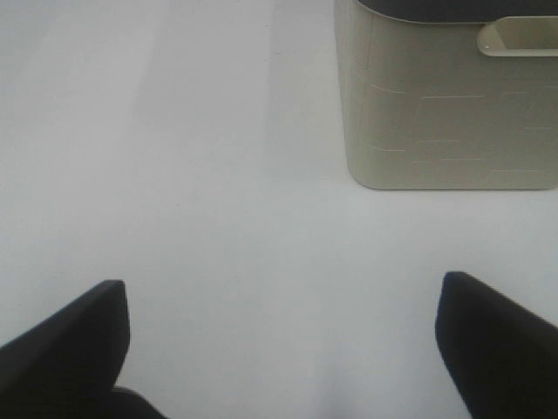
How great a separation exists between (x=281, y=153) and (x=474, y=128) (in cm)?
19.5

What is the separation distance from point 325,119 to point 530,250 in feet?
0.80

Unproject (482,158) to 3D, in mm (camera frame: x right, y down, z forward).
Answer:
(177, -31, 383)

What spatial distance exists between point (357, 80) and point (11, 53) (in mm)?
504

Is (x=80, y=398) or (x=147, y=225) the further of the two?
(x=147, y=225)

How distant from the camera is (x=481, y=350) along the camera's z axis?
9.8 centimetres

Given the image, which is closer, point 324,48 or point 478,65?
point 478,65

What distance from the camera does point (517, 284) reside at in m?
0.37

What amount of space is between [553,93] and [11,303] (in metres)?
0.46

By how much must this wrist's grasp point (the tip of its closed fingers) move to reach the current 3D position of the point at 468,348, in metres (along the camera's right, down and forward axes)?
(0.045, 0.005, -0.016)

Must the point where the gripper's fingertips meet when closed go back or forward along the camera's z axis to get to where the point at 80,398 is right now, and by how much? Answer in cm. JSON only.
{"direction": "back", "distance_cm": 2.7}

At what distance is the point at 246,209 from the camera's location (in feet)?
1.39

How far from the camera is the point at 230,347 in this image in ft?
1.12

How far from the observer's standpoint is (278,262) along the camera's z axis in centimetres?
38.8

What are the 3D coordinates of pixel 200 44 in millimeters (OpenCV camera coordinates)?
(-108, -205, 597)

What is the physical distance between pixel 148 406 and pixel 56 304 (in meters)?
0.12

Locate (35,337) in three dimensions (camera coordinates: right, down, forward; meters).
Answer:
(-0.048, 0.028, 0.087)

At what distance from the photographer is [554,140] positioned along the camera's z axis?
0.36m

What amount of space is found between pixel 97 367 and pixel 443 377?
0.29 meters

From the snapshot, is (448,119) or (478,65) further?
(448,119)

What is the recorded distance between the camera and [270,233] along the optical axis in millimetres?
407

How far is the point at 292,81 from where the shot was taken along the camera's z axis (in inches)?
21.38

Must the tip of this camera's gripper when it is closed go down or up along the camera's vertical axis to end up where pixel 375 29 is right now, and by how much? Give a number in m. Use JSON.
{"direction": "up", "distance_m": 0.140}

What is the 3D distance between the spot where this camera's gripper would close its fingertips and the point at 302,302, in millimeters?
251

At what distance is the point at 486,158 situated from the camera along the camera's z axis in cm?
38.3

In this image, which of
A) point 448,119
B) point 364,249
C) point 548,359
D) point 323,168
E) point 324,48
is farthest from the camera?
point 324,48

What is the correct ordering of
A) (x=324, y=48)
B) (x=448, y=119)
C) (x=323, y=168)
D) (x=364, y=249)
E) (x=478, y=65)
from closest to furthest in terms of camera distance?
1. (x=478, y=65)
2. (x=448, y=119)
3. (x=364, y=249)
4. (x=323, y=168)
5. (x=324, y=48)
